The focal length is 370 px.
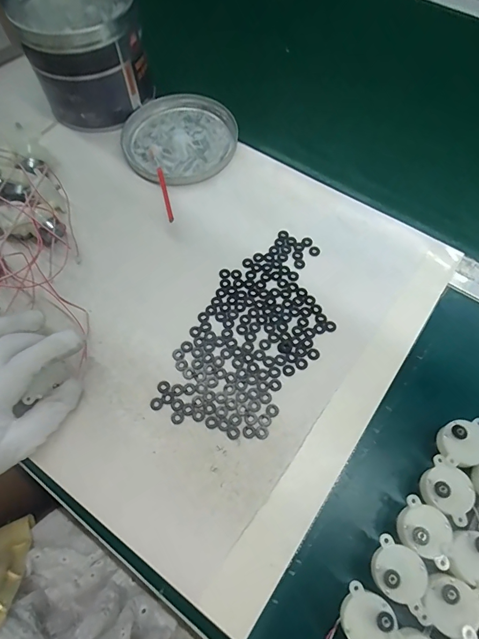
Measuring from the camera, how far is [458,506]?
249 millimetres

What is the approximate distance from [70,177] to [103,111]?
8.4cm

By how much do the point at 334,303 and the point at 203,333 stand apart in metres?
0.125

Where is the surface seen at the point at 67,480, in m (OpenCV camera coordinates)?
(-0.131, 0.123, 0.275)

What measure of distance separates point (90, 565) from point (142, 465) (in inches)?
5.88

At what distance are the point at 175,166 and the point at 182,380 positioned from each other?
0.253 meters

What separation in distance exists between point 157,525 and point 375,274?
289mm

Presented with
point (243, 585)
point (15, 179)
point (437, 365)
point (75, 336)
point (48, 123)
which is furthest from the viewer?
point (48, 123)

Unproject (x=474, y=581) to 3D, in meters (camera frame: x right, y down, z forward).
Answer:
(0.149, 0.167, 0.231)

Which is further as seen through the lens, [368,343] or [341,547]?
[368,343]

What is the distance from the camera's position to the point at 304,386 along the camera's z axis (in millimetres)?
314

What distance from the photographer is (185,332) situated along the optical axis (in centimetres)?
33.3

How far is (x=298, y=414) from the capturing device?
30.2 centimetres

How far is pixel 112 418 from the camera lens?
29.9 cm

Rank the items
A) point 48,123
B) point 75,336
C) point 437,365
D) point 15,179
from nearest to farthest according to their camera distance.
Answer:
point 75,336, point 437,365, point 15,179, point 48,123

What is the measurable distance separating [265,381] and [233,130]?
30.0 centimetres

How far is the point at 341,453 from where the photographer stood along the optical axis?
0.289 m

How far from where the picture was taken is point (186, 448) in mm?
290

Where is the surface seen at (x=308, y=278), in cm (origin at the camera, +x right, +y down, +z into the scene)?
(6.6, -3.9, 36.0)

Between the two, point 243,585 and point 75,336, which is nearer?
point 243,585

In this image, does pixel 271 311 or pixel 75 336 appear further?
pixel 271 311

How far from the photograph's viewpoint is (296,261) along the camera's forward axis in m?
0.369

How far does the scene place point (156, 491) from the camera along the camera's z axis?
27.3cm
